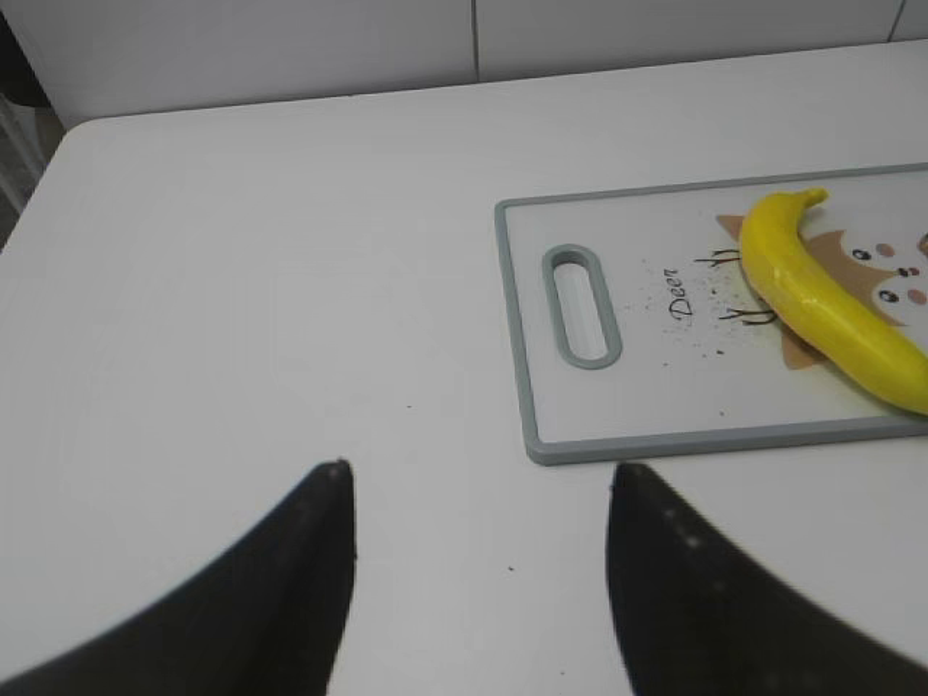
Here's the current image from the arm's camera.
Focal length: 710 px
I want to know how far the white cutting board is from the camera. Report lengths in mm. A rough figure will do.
The white cutting board has a depth from the camera of 426 millimeters.
